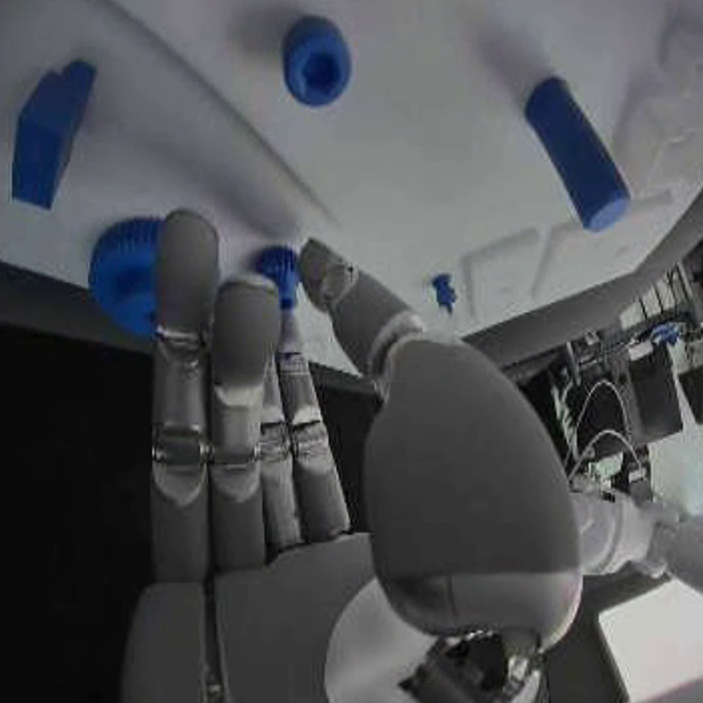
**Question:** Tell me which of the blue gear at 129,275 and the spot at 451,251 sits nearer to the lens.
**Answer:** The blue gear at 129,275 is nearer.

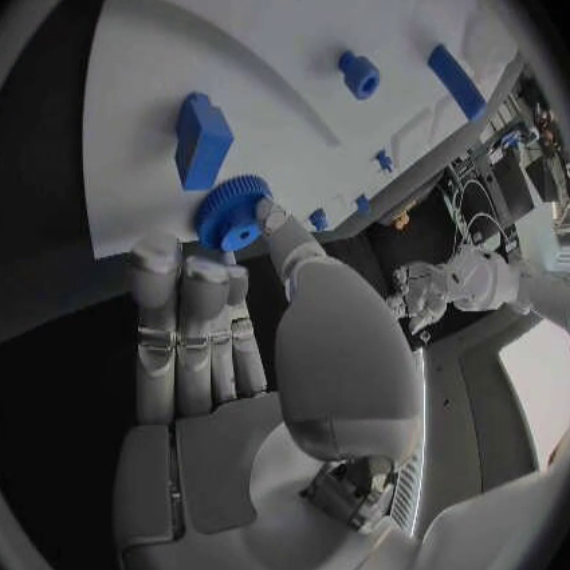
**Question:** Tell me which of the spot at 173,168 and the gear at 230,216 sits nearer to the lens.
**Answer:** The spot at 173,168 is nearer.

